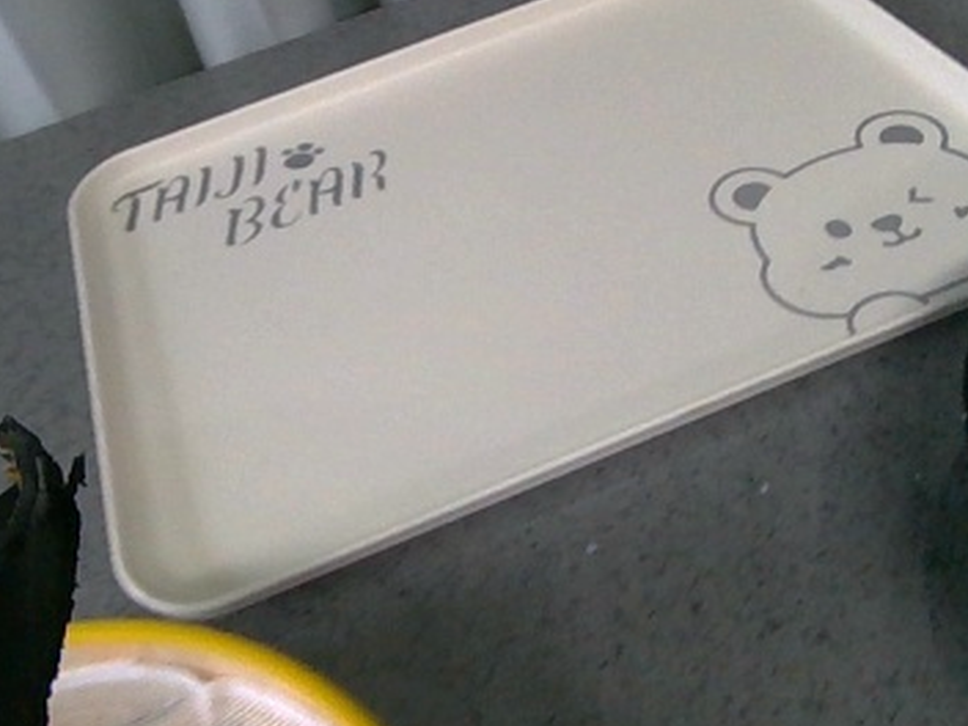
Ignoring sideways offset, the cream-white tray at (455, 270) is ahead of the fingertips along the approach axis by 32.1 centimeters.
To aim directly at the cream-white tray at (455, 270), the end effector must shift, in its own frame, down.
